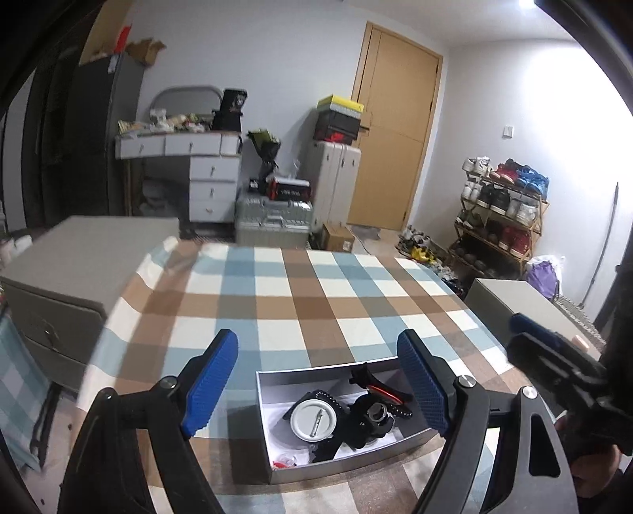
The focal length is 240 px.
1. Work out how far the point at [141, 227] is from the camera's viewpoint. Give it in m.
The distance from the camera to the point at [141, 227] is 0.46 m.
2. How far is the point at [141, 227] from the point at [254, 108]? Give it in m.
The distance from the point at [141, 227] to the point at [254, 108] is 1.70 m.
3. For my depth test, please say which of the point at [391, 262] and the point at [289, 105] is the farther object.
Of the point at [391, 262] and the point at [289, 105], the more remote from the camera is the point at [289, 105].
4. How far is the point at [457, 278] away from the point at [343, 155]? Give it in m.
Between the point at [457, 278] and the point at [343, 155], the distance is 1.20 m.
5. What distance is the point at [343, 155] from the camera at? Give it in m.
The point at [343, 155] is at a depth of 1.54 m.
